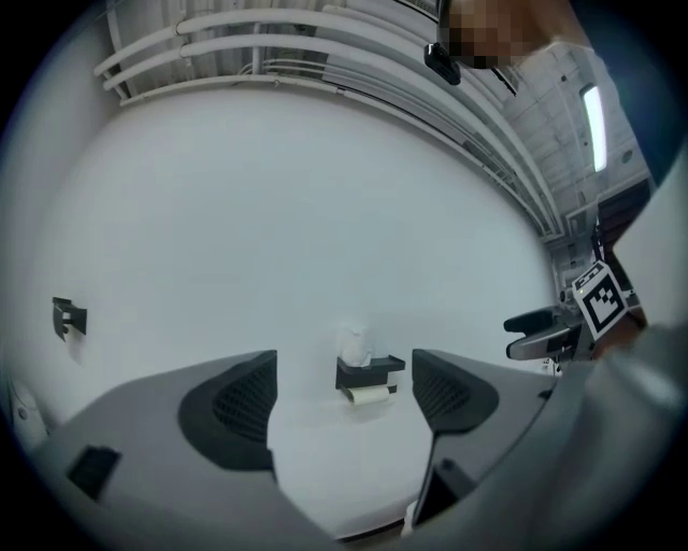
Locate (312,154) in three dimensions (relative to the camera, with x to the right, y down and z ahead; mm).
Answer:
(-123, -481, 555)

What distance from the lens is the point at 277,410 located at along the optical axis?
13.29 inches

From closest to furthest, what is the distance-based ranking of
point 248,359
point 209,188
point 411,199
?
point 248,359
point 209,188
point 411,199

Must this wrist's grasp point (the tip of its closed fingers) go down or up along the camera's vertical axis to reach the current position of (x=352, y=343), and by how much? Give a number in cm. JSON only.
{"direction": "down", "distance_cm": 11.7}

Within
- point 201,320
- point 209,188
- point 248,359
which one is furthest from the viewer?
point 209,188

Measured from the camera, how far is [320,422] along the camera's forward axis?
0.360 meters

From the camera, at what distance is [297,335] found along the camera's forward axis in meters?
0.402

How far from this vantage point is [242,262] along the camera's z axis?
1.310 feet

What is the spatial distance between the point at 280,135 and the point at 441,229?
829 mm

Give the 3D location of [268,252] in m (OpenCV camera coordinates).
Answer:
(-0.209, -0.063, 0.426)

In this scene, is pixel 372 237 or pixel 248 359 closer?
pixel 248 359

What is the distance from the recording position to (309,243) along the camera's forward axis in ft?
1.534

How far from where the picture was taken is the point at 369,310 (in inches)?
18.77

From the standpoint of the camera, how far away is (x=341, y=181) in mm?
561

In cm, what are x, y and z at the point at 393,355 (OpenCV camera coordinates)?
(16.0, 25.5, 46.9)

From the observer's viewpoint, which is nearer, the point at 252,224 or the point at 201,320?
the point at 201,320

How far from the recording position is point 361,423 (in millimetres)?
389

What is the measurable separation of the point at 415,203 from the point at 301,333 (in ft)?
2.250

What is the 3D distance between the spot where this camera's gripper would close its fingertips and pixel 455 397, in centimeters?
7.3

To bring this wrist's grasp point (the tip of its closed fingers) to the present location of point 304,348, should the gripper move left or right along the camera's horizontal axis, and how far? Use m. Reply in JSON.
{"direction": "left", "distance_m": 0.109}

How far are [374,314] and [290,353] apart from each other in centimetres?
26.2

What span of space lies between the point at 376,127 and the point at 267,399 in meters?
1.178

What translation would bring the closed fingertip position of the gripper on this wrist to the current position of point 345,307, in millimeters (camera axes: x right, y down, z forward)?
(-1, 39, 348)

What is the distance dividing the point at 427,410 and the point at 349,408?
0.456 meters

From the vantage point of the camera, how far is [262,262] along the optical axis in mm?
416

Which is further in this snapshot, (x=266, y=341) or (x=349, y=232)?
(x=349, y=232)

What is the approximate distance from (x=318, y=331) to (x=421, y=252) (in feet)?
1.571
